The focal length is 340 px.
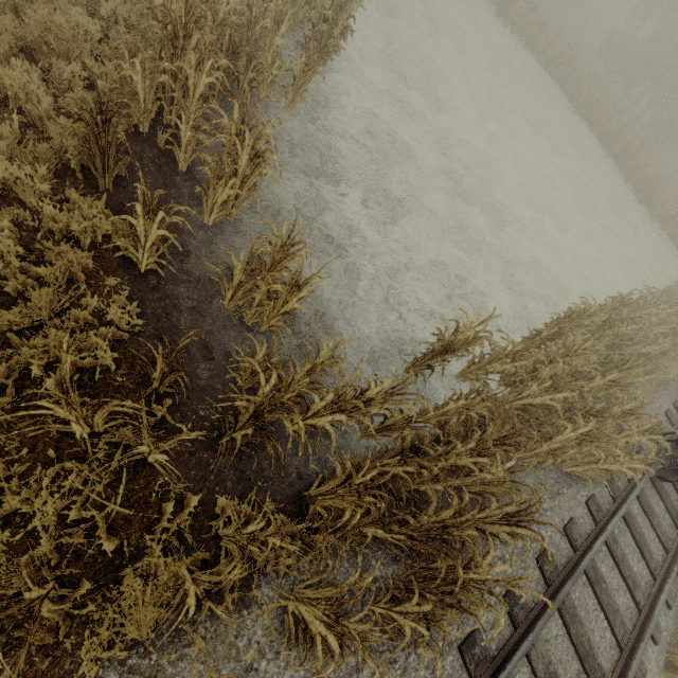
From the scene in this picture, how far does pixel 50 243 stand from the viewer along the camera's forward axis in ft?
12.6

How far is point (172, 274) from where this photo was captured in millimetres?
5020

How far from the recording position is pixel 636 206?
77.2ft

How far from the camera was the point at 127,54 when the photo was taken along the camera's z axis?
490 centimetres

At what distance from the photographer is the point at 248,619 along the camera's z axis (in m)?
3.53

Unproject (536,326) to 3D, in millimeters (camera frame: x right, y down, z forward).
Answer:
(5974, -368, 10250)

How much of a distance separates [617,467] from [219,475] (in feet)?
22.5

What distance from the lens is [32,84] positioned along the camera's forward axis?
14.8 feet

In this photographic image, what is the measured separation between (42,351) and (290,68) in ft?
22.2

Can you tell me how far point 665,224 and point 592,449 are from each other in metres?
27.1

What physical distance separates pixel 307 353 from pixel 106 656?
3763mm

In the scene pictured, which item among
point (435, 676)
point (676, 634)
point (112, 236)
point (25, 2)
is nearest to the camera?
point (435, 676)

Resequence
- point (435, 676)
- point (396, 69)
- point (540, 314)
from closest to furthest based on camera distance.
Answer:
point (435, 676), point (540, 314), point (396, 69)

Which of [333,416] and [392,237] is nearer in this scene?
[333,416]

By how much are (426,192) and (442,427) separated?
22.9 feet

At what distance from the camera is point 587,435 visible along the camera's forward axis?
5.64 metres

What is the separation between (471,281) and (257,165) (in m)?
6.50

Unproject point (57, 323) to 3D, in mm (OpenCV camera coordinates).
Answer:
(-3210, -175, 3869)

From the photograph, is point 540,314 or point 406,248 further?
point 540,314

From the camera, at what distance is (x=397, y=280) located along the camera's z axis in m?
7.72

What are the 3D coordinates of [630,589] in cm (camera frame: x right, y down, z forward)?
(539, 463, 627)

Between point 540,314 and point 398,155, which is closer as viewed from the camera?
point 398,155

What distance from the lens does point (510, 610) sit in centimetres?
479
